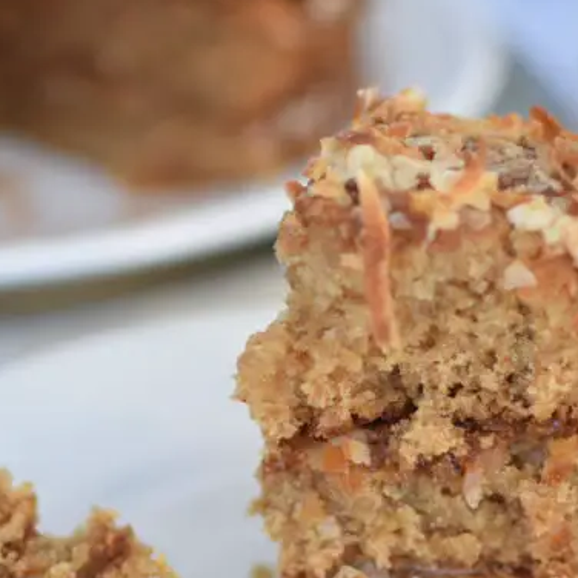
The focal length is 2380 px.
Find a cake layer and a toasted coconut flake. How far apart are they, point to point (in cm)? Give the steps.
Cake layer: pixel (526, 279), depth ≈ 34.2 cm
Toasted coconut flake: pixel (377, 265), depth ≈ 34.1 cm
Difference in the image plane ≈ 2.2 cm
Depth difference = 34.2 − 34.1 = 0.1 cm
Distance = √(difference in the image plane² + depth difference²) = √(2.2² + 0.1²) = 2.2 cm
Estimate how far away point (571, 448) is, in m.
0.360
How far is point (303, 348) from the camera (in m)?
0.355
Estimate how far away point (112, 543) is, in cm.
36.6
